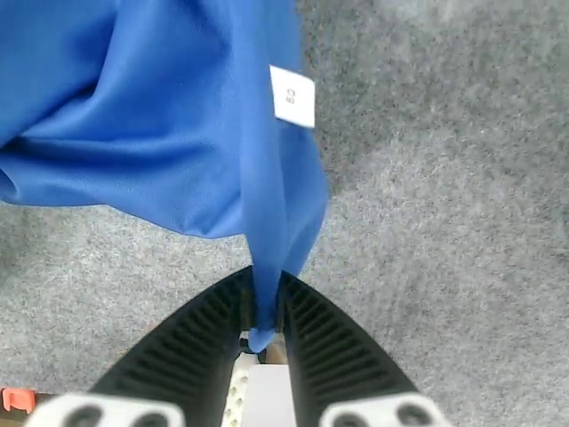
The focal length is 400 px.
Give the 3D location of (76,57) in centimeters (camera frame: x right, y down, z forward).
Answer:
(-9.9, -7.2, 18.4)

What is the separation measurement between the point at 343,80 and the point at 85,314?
19.4 centimetres

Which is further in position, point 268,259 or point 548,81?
point 548,81

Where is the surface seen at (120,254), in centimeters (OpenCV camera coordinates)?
(-9.6, 2.3, 22.3)

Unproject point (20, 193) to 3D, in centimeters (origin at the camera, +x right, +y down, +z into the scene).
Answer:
(-13.3, -1.0, 19.5)

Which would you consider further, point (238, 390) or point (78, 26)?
point (238, 390)

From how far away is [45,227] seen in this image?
0.218 meters

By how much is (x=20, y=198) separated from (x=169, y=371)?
161 mm

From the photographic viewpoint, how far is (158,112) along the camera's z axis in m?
0.181

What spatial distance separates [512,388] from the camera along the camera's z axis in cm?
25.2

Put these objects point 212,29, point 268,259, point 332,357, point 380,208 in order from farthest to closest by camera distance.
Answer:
point 380,208, point 212,29, point 268,259, point 332,357

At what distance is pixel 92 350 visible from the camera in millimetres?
241

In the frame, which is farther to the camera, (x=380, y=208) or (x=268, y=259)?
(x=380, y=208)

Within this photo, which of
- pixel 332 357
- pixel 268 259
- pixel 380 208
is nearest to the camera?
pixel 332 357

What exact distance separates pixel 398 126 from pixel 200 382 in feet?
0.501

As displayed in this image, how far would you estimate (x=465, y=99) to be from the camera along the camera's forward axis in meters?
0.191

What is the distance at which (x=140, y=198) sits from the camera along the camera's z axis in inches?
7.42

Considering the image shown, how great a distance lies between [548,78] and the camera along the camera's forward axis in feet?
0.611

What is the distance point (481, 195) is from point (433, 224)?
0.028 m

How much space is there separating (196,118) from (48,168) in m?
0.073

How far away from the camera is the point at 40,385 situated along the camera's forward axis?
0.246 m

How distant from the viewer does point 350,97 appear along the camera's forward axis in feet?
0.628

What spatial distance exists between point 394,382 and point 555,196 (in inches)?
6.83
